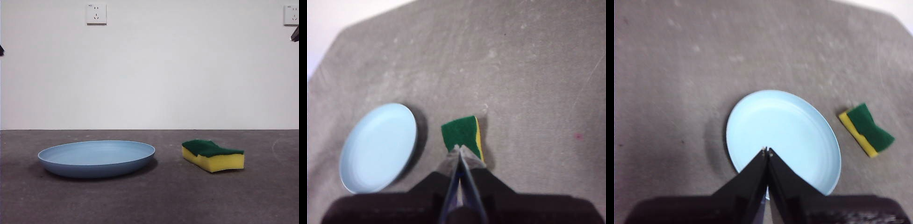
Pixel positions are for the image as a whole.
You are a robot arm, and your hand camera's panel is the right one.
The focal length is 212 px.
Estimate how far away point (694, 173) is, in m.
0.289
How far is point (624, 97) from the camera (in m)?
0.309
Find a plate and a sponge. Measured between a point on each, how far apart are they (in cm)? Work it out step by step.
Plate: at (783, 136), depth ≈ 37.4 cm
Sponge: at (866, 129), depth ≈ 43.6 cm
Gap across the image ≈ 17.4 cm
Depth gap = 43.6 − 37.4 = 6.2 cm
Distance = √(gap across the image² + depth gap²) = √(17.4² + 6.2²) = 18.5 cm
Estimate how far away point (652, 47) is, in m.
0.379
